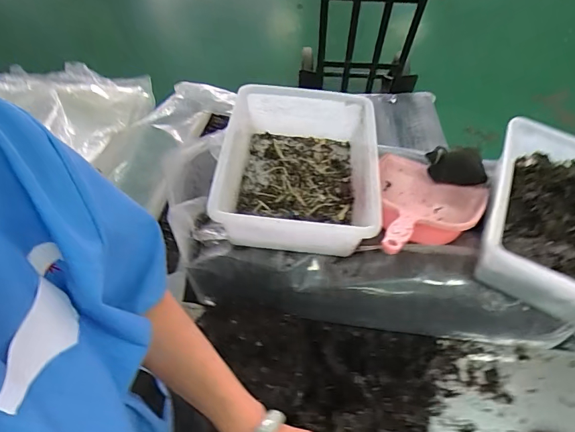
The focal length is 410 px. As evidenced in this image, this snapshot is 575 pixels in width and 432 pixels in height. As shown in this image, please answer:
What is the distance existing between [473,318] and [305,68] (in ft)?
4.997

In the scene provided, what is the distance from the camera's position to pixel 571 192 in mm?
766

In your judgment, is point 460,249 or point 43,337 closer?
point 43,337

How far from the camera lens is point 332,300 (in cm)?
74.3

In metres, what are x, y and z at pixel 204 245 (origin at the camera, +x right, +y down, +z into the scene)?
(-0.152, 0.054, 0.751)

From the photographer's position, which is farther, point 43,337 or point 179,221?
point 179,221

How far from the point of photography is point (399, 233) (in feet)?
2.066

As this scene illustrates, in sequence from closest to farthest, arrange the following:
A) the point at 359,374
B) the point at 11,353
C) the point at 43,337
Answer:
the point at 11,353 → the point at 43,337 → the point at 359,374

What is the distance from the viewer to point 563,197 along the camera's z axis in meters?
0.764

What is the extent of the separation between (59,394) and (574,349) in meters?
0.901

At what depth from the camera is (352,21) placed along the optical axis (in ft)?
5.563

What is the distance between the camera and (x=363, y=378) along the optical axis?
0.731 metres

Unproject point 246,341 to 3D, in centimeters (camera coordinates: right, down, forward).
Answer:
(-6.6, 20.6, 67.5)

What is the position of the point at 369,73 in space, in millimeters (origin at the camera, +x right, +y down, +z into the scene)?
(374, -649, 1880)

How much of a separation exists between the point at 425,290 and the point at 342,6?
1302mm

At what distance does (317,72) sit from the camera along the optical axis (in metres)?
1.932

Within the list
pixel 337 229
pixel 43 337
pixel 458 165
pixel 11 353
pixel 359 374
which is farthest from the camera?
pixel 458 165

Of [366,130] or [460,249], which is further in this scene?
[366,130]

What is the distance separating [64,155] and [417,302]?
62.3 centimetres

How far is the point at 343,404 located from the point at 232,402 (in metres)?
0.366

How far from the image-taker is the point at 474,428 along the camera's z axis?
0.733m

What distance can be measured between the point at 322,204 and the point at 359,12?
1150 millimetres

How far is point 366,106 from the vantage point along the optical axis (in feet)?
2.749
